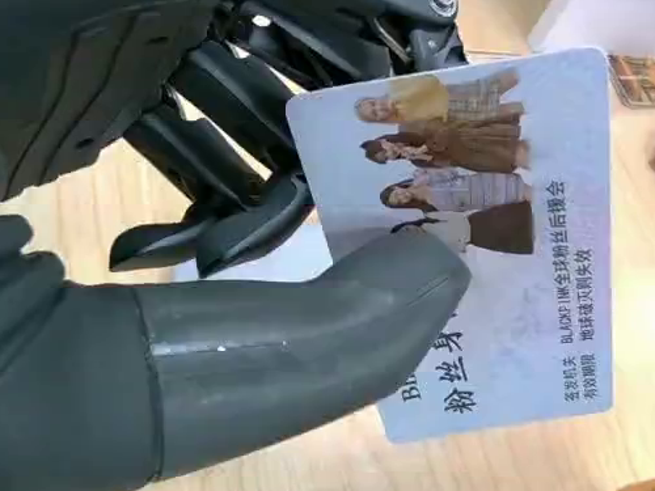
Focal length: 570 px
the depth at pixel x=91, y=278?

27.8 centimetres.

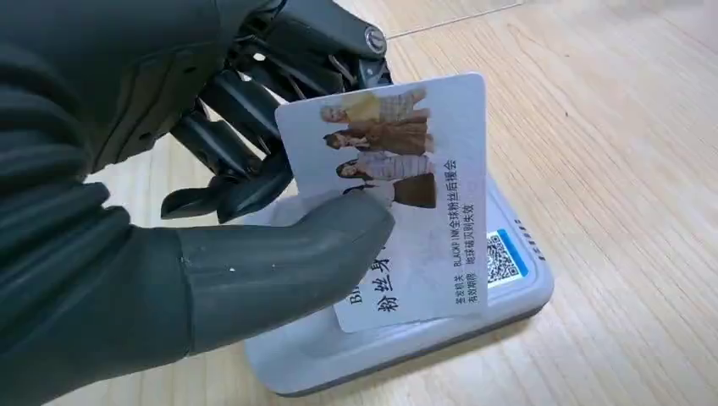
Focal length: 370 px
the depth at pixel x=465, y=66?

27.3 centimetres.

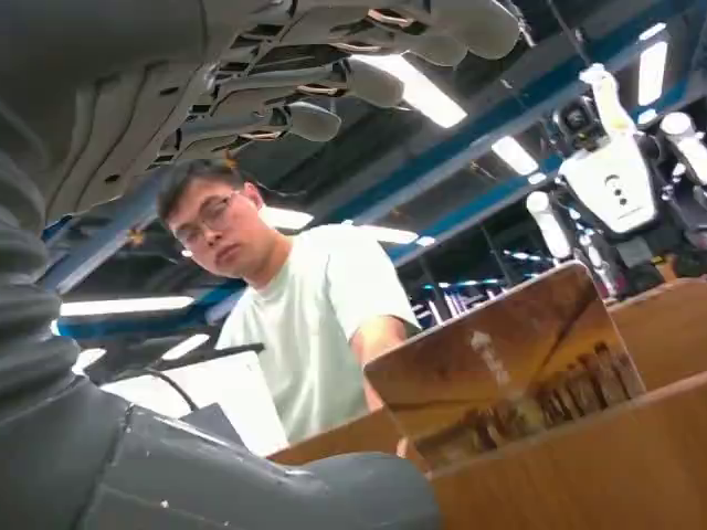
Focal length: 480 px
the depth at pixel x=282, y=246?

95.5 centimetres.

